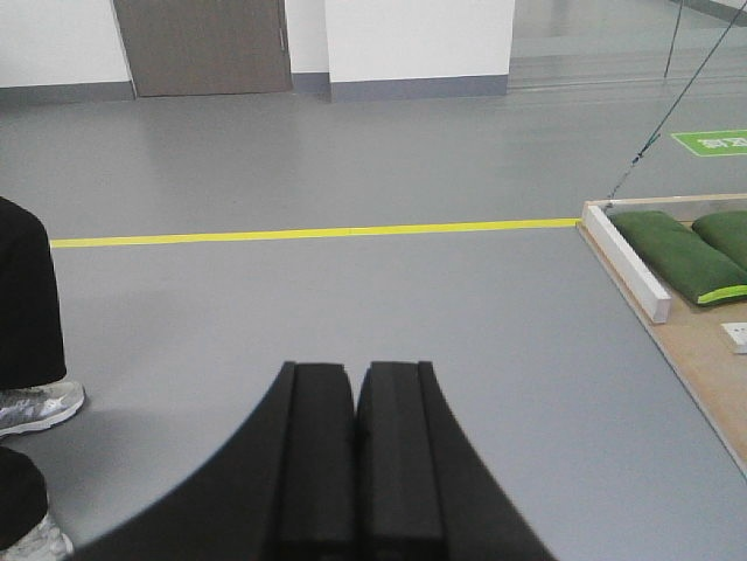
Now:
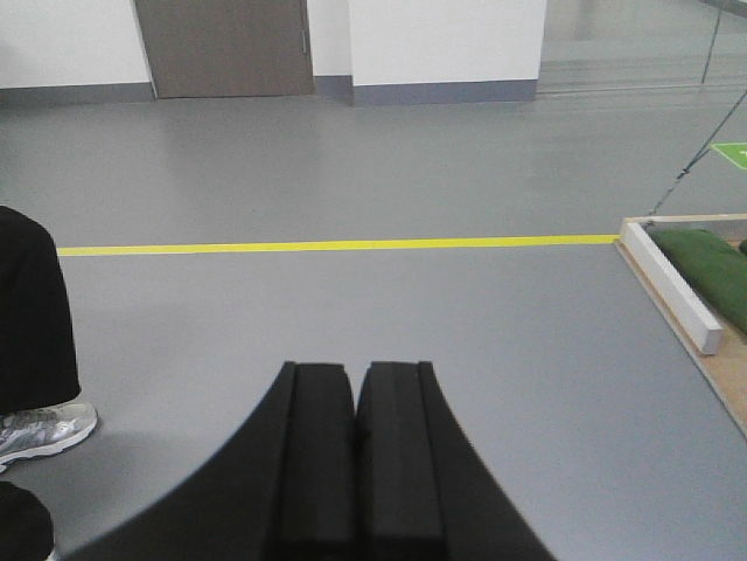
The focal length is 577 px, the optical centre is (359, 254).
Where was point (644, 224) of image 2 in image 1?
[604, 207]
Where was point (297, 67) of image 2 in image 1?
[275, 64]
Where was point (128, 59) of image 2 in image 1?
[109, 59]
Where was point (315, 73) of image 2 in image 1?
[293, 70]
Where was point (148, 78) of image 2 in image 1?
[129, 78]
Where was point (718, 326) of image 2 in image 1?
[667, 297]
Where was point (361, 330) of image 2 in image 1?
[337, 310]
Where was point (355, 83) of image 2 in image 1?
[332, 80]
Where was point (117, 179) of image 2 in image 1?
[99, 175]
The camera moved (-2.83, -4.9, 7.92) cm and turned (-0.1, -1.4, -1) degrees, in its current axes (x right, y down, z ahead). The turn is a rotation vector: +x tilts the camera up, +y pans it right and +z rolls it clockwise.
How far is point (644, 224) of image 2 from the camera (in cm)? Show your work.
In image 1: (604, 207)
Lens distortion: small
With the camera's turn undone = (604, 207) rotated by (0.1, 1.4, 1) degrees = (622, 210)
Disparity in x = 622 - 644 = -22 px
Pixels from centre = 622 - 359 = 263 px
Depth = (focal length * move right - pixels from centre * move ahead) / disparity = (577 * (-2.83) - 263 * 7.92) / (-22) = (-1632.91 - 2082.96) / (-22) = -3715.87 / (-22) = 168.9 cm
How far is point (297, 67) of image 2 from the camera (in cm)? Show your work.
In image 1: (275, 64)
Lens distortion: small
With the camera's turn undone = (275, 64) rotated by (0.1, 1.4, 1) degrees = (293, 62)
Disparity in y = 62 - 67 = -5 px, too small to triangulate
Estimated depth: about 318.8 cm
